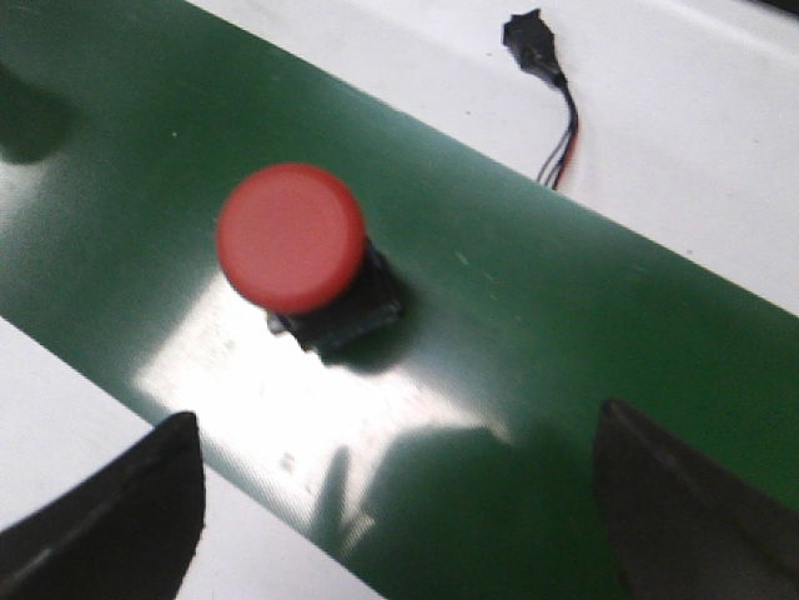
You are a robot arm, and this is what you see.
Q1. If we only count the gripper's forward direction, how far is the red button located at (x=290, y=231) from the fingertips? A rough figure will do. Tell me briefly.
A1. 0.04 metres in the pointing direction.

Q2. Which side of the fingers is the red button located at (x=290, y=231) on, and how far over? A rough figure will do. Tell me briefly.
A2. 0.03 metres to the left, approximately.

Q3. Align with the small black connector located at (x=528, y=38): left or right? Tell me briefly.
A3. The answer is right.

Q4. How far forward until the jaws are level with the small black connector located at (x=528, y=38)? A rough figure will do. Tell me briefly.
A4. Something like 0.24 metres.

